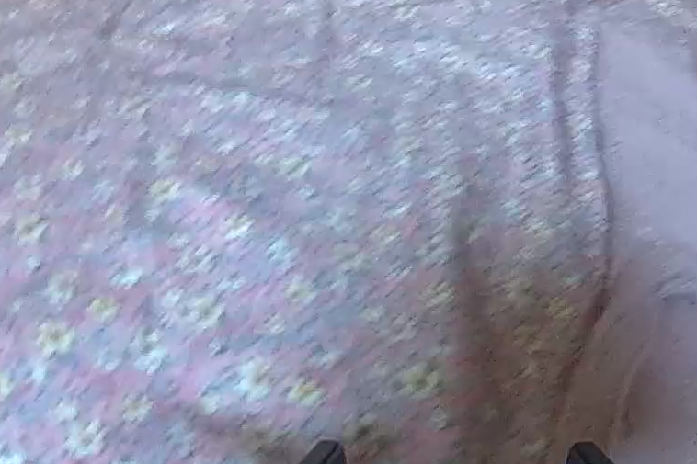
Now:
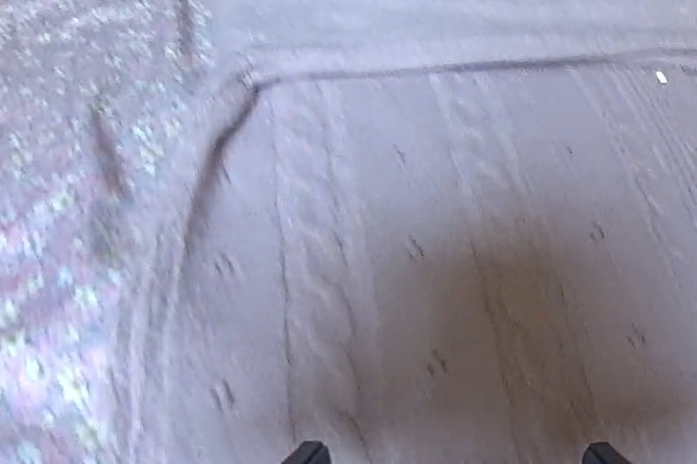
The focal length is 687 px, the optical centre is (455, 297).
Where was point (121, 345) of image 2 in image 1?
out of view
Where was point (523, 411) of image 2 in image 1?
out of view
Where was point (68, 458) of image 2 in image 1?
out of view
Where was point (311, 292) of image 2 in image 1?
out of view
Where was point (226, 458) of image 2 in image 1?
out of view
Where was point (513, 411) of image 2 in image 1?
out of view
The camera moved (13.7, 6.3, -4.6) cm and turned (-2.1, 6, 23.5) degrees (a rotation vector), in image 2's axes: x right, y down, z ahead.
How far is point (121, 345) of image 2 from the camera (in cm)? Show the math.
Match in image 1: out of view, so can't triangulate
Depth by eye ≈ 21.2 cm
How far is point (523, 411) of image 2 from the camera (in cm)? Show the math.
Match in image 1: out of view, so can't triangulate
Depth by eye ≈ 21.2 cm
